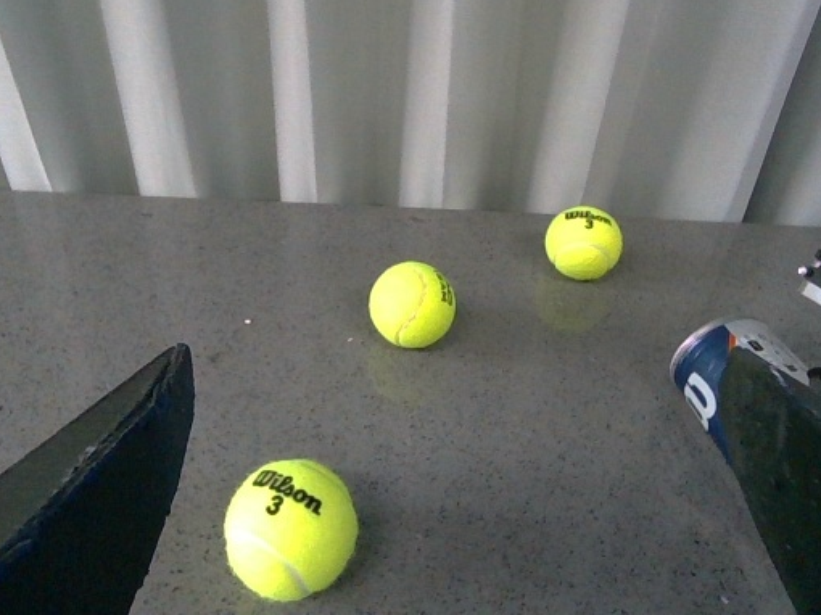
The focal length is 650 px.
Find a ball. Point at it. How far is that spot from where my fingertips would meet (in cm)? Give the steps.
Where the fingertips would meet: at (448, 373), depth ≈ 10.2 cm
Ball: at (292, 530), depth ≈ 31.0 cm
Forward = object depth - fingertip depth = 31.0 - 10.2 = 20.8 cm
Right of the fingertips ≈ -5.7 cm
Down from the fingertips ≈ 12.0 cm
Straight-line distance = sqrt(forward^2 + right^2 + down^2) = sqrt(20.8^2 + (-5.7)^2 + 12.0^2) = 24.7 cm
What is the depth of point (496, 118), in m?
0.656
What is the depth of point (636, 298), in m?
0.592
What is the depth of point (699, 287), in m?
0.615
